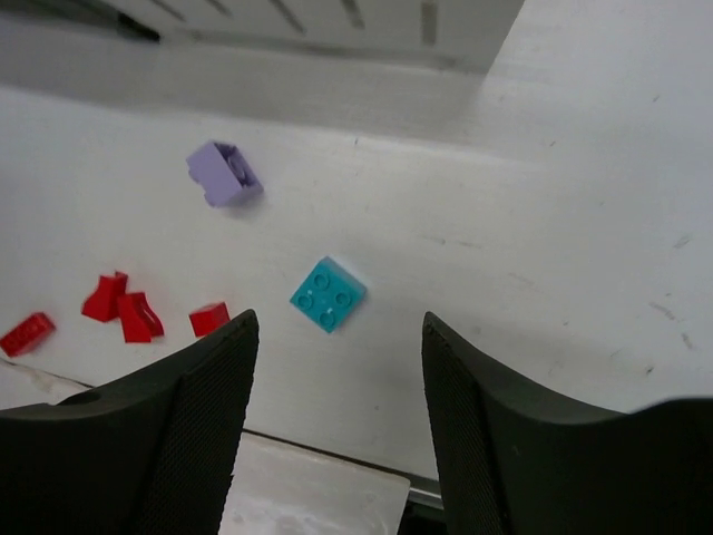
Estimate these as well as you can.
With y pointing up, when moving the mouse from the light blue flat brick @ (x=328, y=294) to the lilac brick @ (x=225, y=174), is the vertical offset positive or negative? Positive.
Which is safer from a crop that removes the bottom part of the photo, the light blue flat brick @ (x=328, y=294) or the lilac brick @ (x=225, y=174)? The lilac brick.
